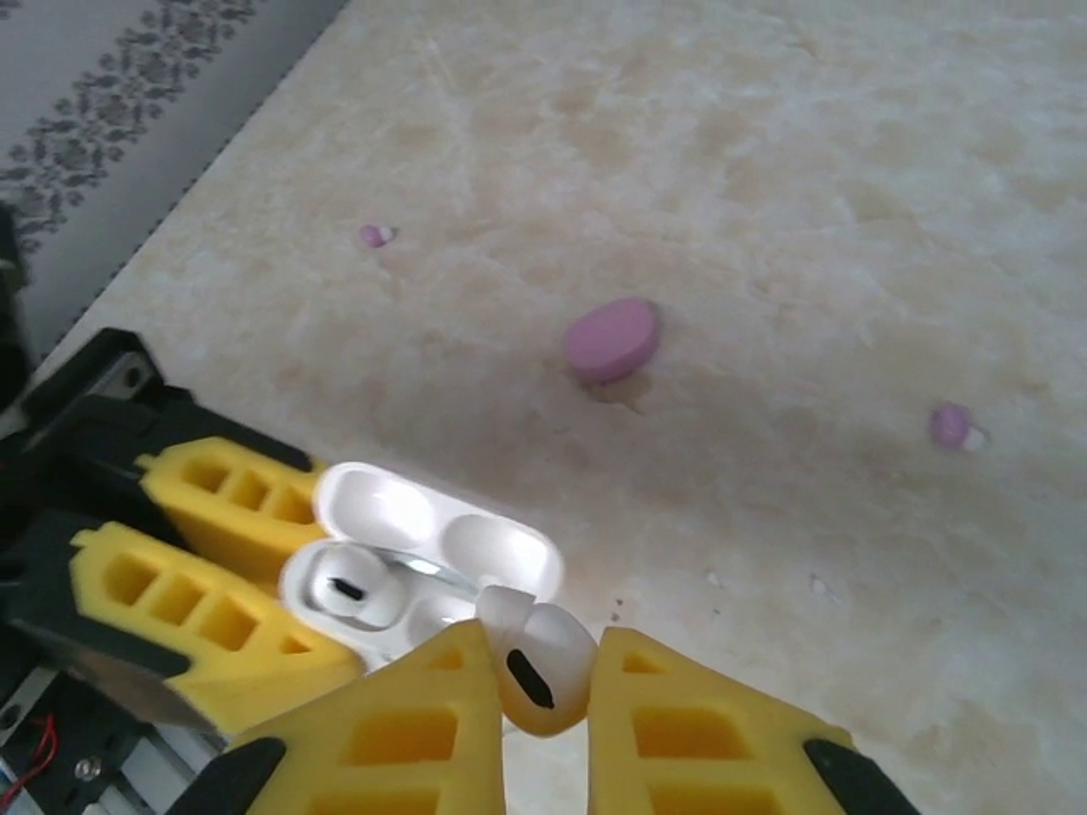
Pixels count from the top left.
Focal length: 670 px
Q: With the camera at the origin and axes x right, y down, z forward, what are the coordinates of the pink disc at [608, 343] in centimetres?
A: 3.9, -4.3, 40.3
